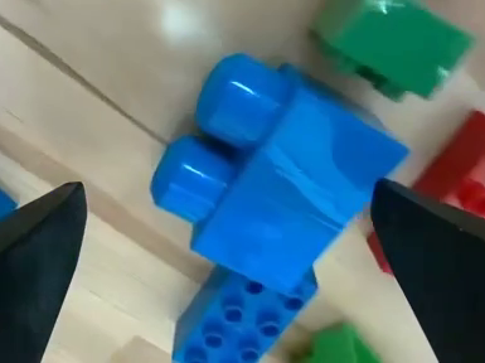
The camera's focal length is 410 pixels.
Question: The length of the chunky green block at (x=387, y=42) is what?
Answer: 41 mm

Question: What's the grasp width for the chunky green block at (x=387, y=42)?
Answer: 24 mm

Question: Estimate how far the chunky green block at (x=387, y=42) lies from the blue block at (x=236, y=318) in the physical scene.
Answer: 115 mm

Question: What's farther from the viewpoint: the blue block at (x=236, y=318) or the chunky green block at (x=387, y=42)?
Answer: the blue block

